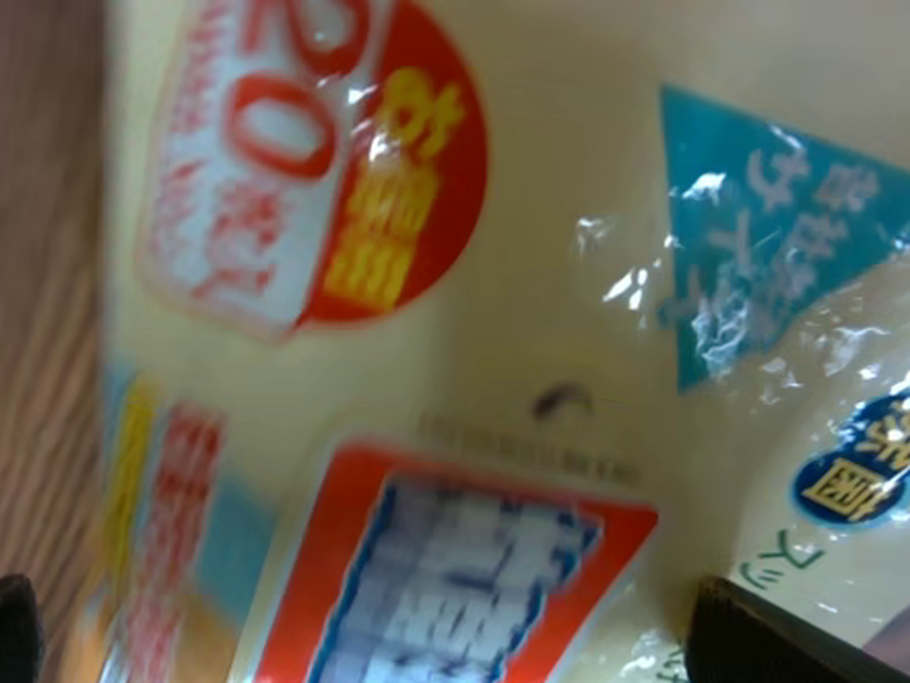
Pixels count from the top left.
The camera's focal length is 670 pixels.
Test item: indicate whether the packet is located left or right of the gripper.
Right.
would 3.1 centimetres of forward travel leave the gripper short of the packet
No.
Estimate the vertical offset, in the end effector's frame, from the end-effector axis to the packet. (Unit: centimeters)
Up: 3.6 centimetres.
